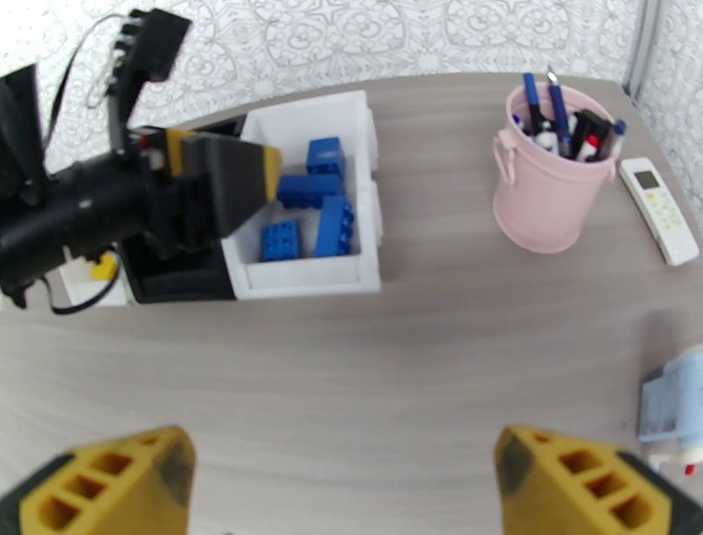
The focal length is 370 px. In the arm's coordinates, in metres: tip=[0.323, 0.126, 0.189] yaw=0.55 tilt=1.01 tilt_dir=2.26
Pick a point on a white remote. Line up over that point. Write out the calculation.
White remote: at (653, 207)
Where the gripper would land: (407, 455)
Gap right in the image: about 0.281 m
Gap up in the image: about 0.182 m
Image right, in the arm's axes = (cos(yaw), sin(yaw)) = (cos(0.55), sin(0.55)) = (0.853, 0.523)
Image up, in the arm's axes = (-sin(yaw), cos(yaw)) = (-0.523, 0.853)
Move = gap right * image right + gap up * image up = 0.281 * (0.853, 0.523) + 0.182 * (-0.523, 0.853) = (0.145, 0.302) m
New position = tip + move = (0.323, 0.126) + (0.145, 0.302) = (0.468, 0.428) m
Length of the move = sqrt(0.145^2 + 0.302^2) = 0.335 m
Lined up to begin with (within 0.02 m)? 0.335 >= 0.02, so no
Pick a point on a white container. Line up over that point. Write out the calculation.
White container: at (343, 115)
Where the gripper would land: (407, 455)
Gap right in the image: about -0.030 m
Gap up in the image: about 0.293 m
Image right, in the arm's axes = (cos(yaw), sin(yaw)) = (cos(0.55), sin(0.55)) = (0.853, 0.523)
Image up, in the arm's axes = (-sin(yaw), cos(yaw)) = (-0.523, 0.853)
Move = gap right * image right + gap up * image up = -0.030 * (0.853, 0.523) + 0.293 * (-0.523, 0.853) = (-0.179, 0.234) m
New position = tip + move = (0.323, 0.126) + (-0.179, 0.234) = (0.144, 0.360) m
Length of the move = sqrt((-0.179)^2 + 0.234^2) = 0.295 m
Lined up to begin with (within 0.02 m)? 0.295 >= 0.02, so no
